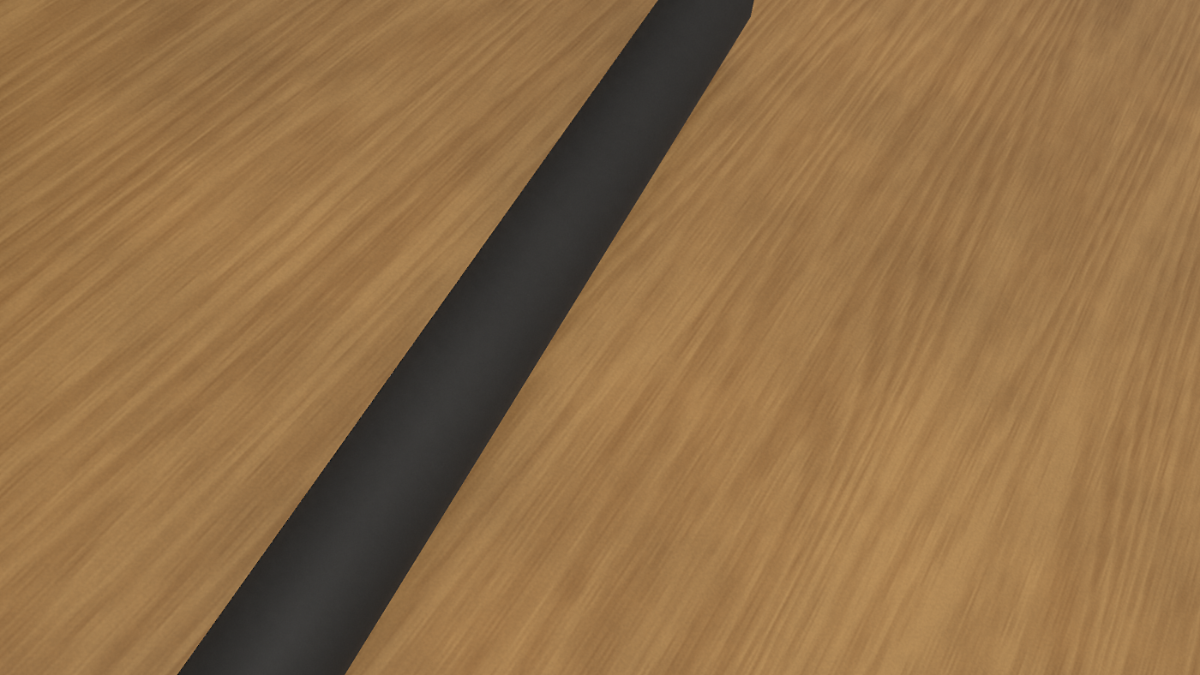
Q: Which is closer: pixel (262, 480), pixel (275, 613)?
A: Pixel (275, 613).
Q: Does pixel (290, 535) appear closer to the camera than pixel (591, 168) in this picture? Return a boolean.
A: True
Q: Give me the depth of pixel (516, 259). Round it.
A: Roughly 36 cm.
